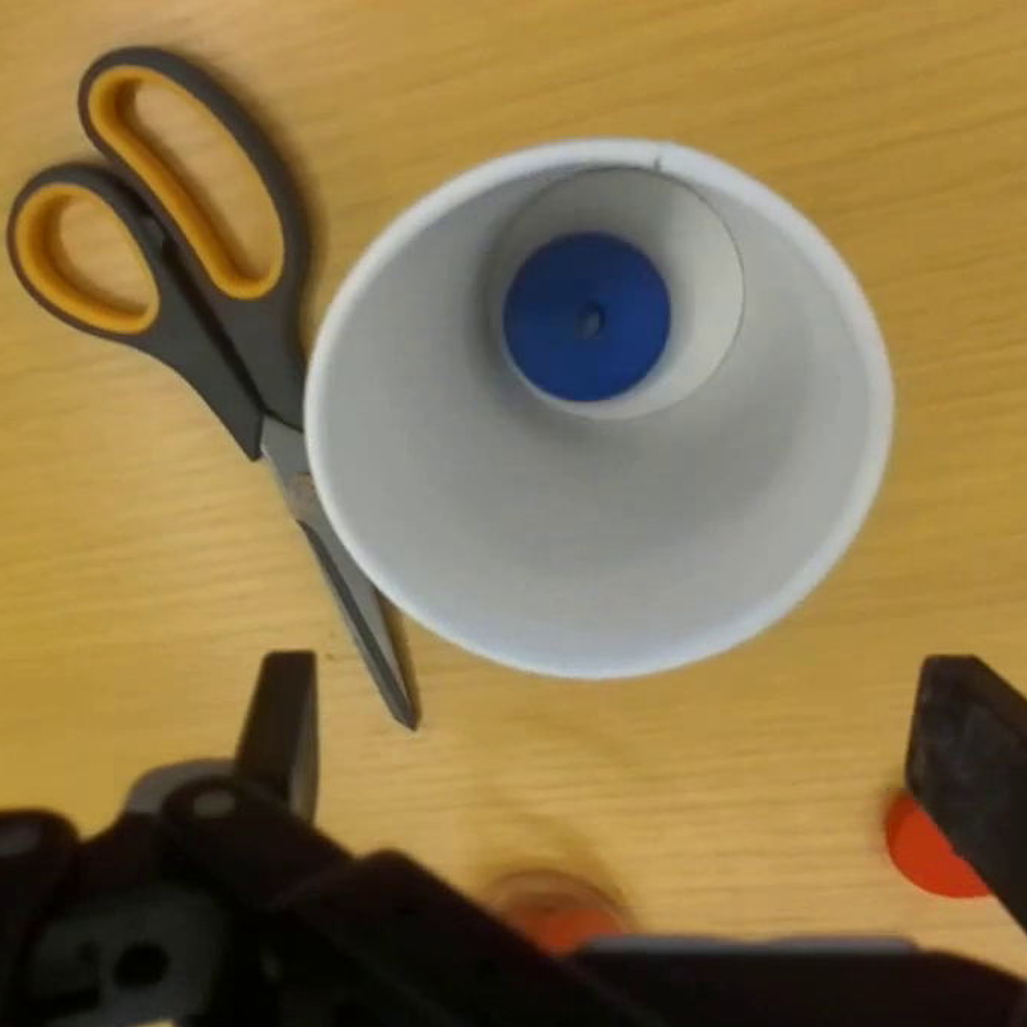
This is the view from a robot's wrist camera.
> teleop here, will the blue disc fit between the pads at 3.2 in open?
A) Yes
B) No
A) Yes
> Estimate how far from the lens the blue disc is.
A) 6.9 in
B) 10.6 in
B) 10.6 in
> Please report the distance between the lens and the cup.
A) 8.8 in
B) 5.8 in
A) 8.8 in
